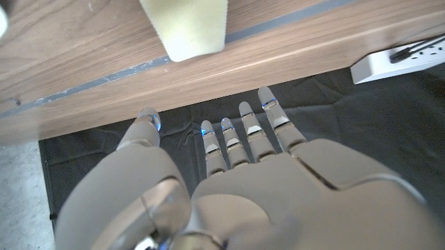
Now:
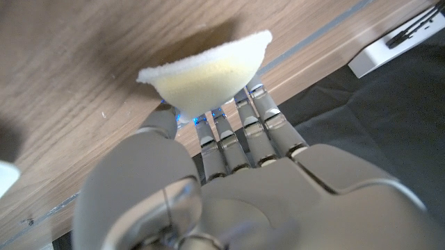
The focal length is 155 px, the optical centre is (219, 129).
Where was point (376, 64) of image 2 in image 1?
[373, 73]
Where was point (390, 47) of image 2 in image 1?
[392, 61]
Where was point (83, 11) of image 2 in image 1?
out of view
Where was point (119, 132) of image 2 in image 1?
[106, 36]
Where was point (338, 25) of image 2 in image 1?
[338, 9]
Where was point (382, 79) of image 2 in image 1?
[375, 92]
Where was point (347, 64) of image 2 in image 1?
[349, 67]
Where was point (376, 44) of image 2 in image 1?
[381, 54]
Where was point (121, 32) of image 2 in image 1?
out of view
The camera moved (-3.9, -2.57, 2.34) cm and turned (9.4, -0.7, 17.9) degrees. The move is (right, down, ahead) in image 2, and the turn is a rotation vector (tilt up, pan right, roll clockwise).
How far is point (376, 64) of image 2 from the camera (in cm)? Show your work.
Match in image 1: (373, 73)
Lens distortion: small, but non-square pixels can throw off triangulation
Estimated depth ≈ 33.2 cm
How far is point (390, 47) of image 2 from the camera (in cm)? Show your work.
Match in image 1: (392, 61)
Lens distortion: small, but non-square pixels can throw off triangulation
Estimated depth ≈ 31.7 cm
